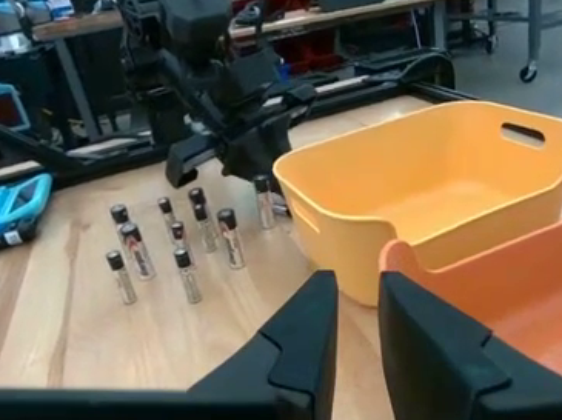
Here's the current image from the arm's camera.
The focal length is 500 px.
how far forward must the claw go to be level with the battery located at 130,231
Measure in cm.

Close to 26.3 centimetres.

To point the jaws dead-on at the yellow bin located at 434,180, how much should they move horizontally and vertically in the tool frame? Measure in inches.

Move 4.0 inches right and 3.4 inches down.

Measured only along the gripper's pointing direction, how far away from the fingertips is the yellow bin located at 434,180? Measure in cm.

Still 33.6 centimetres.

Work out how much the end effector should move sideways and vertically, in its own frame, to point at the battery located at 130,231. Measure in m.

It's 0.155 metres left and 0.105 metres down in the gripper's frame.

